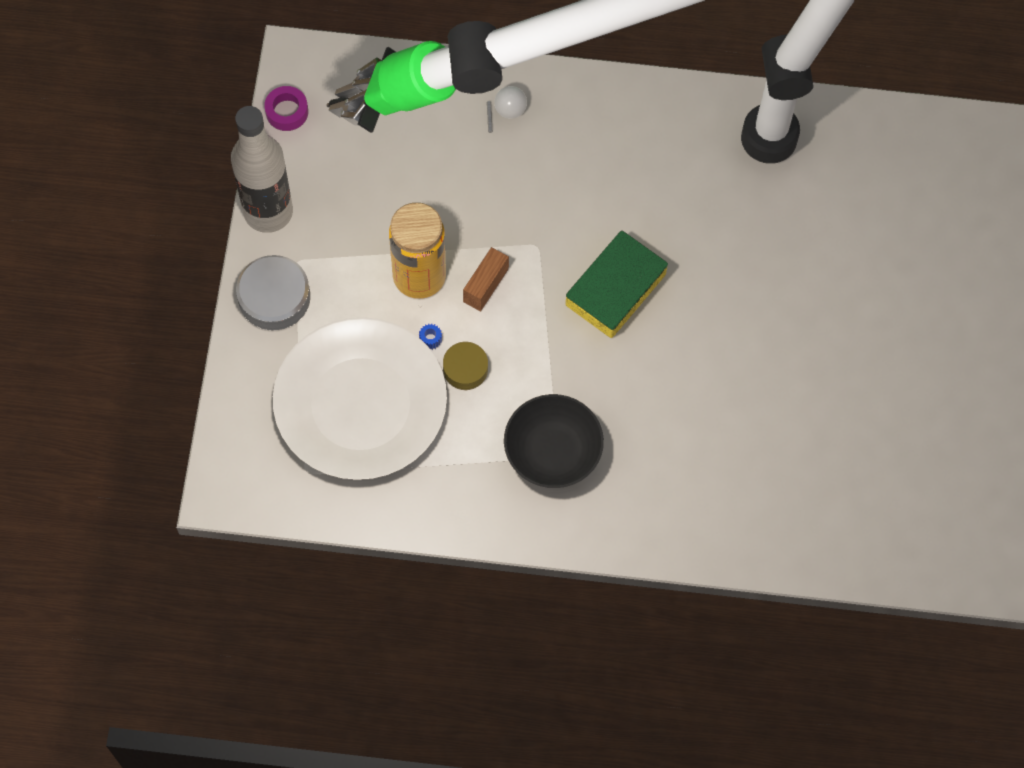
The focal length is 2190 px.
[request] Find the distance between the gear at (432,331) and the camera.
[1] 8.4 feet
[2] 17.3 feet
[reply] [1] 8.4 feet
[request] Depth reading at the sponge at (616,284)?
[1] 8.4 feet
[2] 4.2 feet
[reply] [1] 8.4 feet
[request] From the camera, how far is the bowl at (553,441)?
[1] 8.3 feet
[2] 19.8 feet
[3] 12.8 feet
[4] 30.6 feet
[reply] [1] 8.3 feet
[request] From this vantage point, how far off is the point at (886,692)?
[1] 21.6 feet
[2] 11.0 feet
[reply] [2] 11.0 feet
